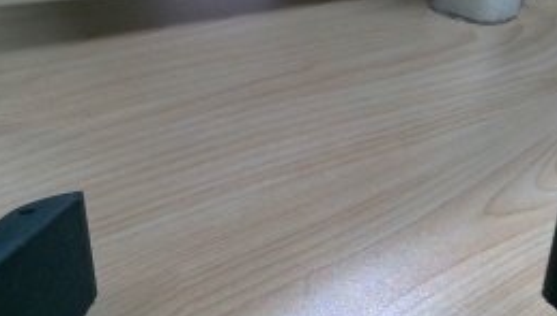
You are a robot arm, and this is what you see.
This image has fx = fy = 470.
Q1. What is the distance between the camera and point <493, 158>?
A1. Roughly 25.5 centimetres.

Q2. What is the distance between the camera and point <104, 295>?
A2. Roughly 16.2 centimetres.

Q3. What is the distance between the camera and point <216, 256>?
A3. Roughly 18.1 centimetres.

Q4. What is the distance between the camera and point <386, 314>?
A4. Roughly 16.4 centimetres.

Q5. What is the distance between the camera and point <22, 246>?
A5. Roughly 7.0 centimetres.

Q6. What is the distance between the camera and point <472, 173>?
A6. Roughly 24.0 centimetres.

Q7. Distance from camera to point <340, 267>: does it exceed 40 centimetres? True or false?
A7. False.

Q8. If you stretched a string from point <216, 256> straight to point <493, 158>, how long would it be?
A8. Roughly 16.4 centimetres.

